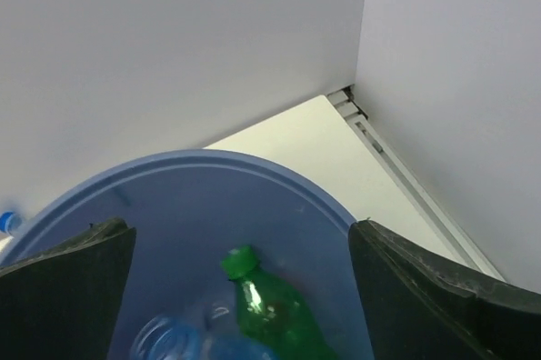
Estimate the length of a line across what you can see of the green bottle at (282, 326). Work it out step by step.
Physical size ≈ 4.4 cm
Edges: (265, 345), (305, 302)
Size in the image = √((305 − 265)² + (345 − 302)²) = 59 px
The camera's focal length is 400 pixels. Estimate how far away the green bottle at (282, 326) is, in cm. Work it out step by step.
Distance = focal length × physical size / size in the image = 400 × 4.4 / 59 = 29.8 cm
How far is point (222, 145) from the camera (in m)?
0.60
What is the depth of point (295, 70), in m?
0.57
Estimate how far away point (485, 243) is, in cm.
48.7
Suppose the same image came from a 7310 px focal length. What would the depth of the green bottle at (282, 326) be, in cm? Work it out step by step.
Distance = focal length × physical size / size in the image = 7310 × 4.4 / 59 = 545.2 cm
